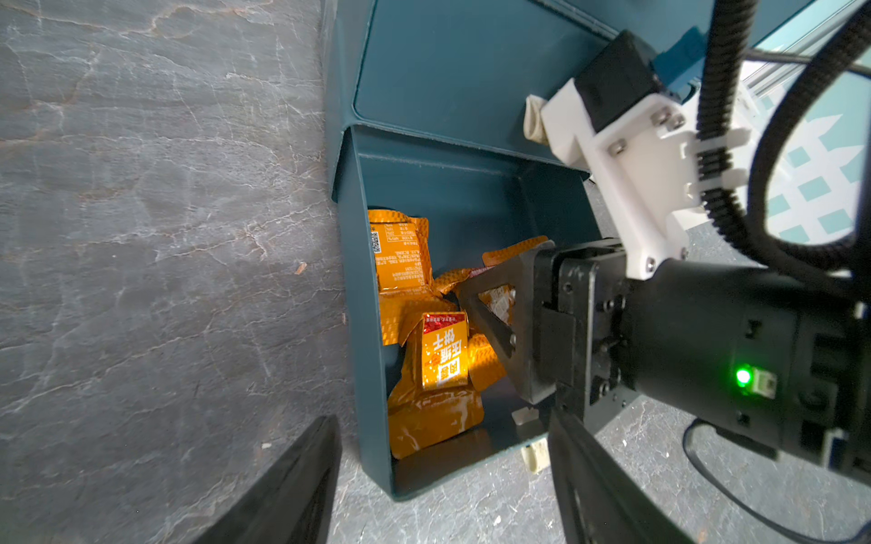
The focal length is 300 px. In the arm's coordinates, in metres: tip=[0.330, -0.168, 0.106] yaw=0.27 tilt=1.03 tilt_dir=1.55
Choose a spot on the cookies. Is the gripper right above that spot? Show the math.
Cookies: pixel (442, 357)
Spot straight below the gripper: (367, 436)
Gap right in the picture ≈ 0.033 m
Gap up in the picture ≈ 0.038 m
Picture right, in the arm's axes = (cos(yaw), sin(yaw)) = (cos(0.27), sin(0.27)) = (0.964, 0.267)
Picture up, in the arm's axes = (-sin(yaw), cos(yaw)) = (-0.267, 0.964)
Move = gap right × picture right + gap up × picture up = 0.033 × (0.964, 0.267) + 0.038 × (-0.267, 0.964) = (0.022, 0.045) m
Target = tip + move = (0.330, -0.168) + (0.022, 0.045) = (0.352, -0.123) m
Distance to move = √(0.022² + 0.045²) = 0.050 m
Lined up (within 0.02 m)? 0.050 ≥ 0.02, so no
